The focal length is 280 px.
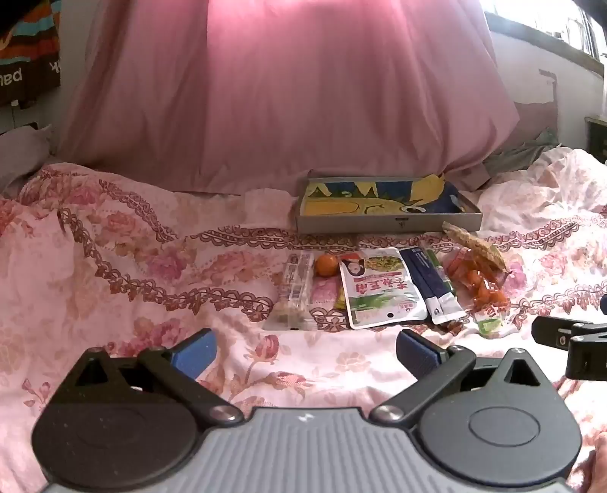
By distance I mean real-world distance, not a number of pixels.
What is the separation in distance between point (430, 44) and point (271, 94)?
17.59 inches

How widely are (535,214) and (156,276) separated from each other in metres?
0.758

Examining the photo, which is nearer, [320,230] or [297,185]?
[320,230]

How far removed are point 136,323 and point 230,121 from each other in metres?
0.605

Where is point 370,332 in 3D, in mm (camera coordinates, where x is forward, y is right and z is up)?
(301, 70, -77)

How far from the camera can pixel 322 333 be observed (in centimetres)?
30.9

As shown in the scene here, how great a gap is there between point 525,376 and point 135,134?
3.320 ft

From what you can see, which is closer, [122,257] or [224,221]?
[122,257]

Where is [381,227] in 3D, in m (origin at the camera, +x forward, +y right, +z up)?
(0.473, 0.127, 0.062)

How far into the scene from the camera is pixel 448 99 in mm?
533

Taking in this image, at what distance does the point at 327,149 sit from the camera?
28.94 inches

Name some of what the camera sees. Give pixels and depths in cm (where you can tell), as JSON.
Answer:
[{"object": "rumpled bedspread", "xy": [132, 247], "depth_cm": 46.0}, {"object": "window", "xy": [549, 27]}, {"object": "large pink pillow", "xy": [288, 94], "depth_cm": 67.4}, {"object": "clear packet", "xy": [294, 290]}, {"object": "brown crispy packet", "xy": [475, 247], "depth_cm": 35.1}, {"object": "white-and-green pouch", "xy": [379, 288], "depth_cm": 35.3}]

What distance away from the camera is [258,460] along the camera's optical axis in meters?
0.046

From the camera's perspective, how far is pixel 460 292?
34.6cm

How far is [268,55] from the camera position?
1.965ft

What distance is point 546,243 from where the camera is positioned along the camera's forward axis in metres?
0.393

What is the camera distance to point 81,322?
330 mm
